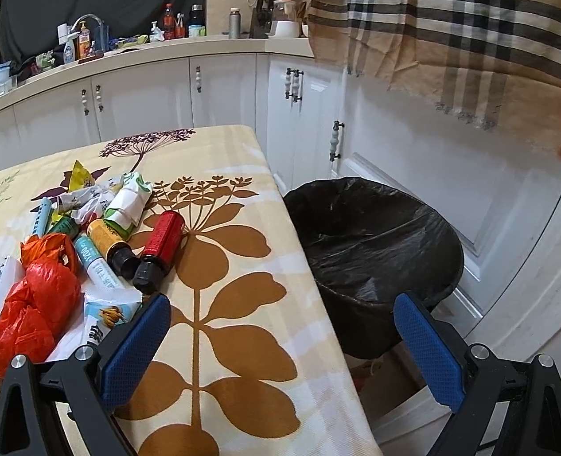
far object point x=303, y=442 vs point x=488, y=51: Point x=488, y=51.
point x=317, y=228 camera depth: 46.3 cm.
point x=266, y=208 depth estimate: 25.4 cm.
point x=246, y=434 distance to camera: 10.6 cm.
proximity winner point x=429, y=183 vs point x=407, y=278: Point x=407, y=278.
